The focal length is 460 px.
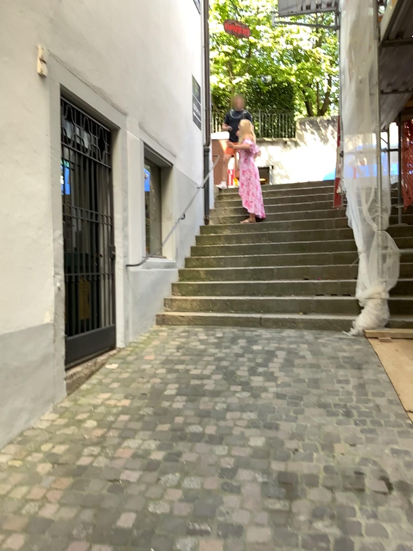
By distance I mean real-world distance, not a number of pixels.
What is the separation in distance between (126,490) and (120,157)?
315 cm

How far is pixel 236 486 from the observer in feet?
7.21

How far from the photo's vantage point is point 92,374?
12.5 feet

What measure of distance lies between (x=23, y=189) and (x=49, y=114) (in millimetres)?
637

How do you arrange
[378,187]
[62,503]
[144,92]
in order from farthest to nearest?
1. [144,92]
2. [378,187]
3. [62,503]

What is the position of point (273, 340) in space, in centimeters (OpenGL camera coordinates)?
(63, -64, -441)

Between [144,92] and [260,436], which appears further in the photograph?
[144,92]

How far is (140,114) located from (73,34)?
1.36m

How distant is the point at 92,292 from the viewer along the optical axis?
4008mm

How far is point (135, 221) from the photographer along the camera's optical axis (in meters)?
4.81

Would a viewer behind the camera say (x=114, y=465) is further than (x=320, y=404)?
No

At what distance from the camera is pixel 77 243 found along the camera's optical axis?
386cm

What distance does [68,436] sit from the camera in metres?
2.80

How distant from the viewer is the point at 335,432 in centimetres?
263

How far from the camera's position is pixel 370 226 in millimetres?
4465

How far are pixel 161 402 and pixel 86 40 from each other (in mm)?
2914

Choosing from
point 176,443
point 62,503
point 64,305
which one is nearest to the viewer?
point 62,503

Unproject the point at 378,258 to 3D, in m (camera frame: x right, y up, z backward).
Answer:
(1.65, 0.15, -4.43)

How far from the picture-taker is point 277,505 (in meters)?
2.05

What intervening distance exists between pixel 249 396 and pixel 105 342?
63.4 inches

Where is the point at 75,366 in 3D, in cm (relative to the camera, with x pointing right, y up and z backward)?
(-106, -74, -368)

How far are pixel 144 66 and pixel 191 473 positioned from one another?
13.8 feet

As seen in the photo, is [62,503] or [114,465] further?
[114,465]
